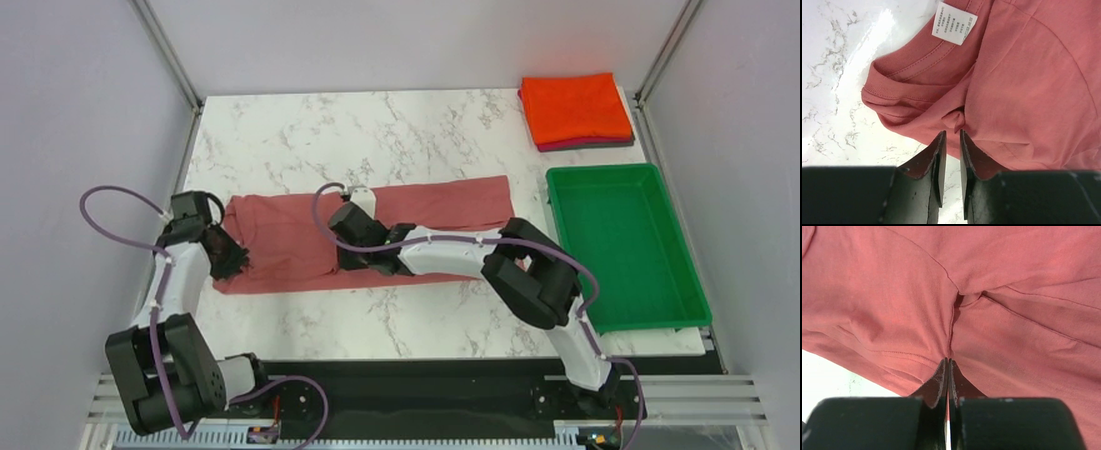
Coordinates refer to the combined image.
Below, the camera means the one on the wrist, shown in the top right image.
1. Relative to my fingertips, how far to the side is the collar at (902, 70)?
0.044 m left
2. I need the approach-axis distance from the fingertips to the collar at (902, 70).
0.051 m
